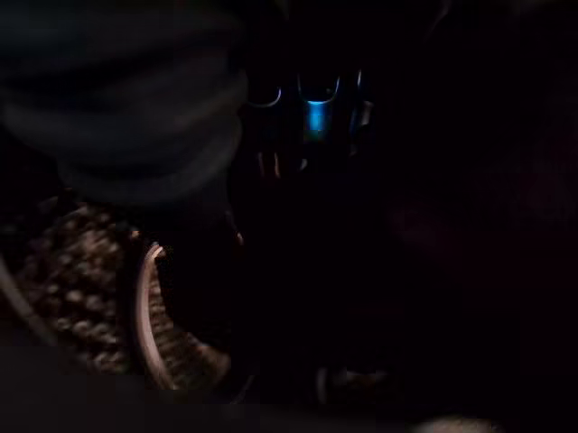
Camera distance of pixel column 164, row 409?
About 6.9 centimetres from the camera.
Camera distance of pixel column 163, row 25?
About 6.3 centimetres from the camera.
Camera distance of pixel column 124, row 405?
About 6.3 centimetres from the camera.
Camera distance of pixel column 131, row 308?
About 41.5 centimetres from the camera.
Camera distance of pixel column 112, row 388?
About 6.2 centimetres from the camera.
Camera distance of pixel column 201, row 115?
About 8.7 centimetres from the camera.
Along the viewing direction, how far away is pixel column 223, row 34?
It's 7.4 centimetres away.
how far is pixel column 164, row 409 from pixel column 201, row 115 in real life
Estimated: 8.0 centimetres.
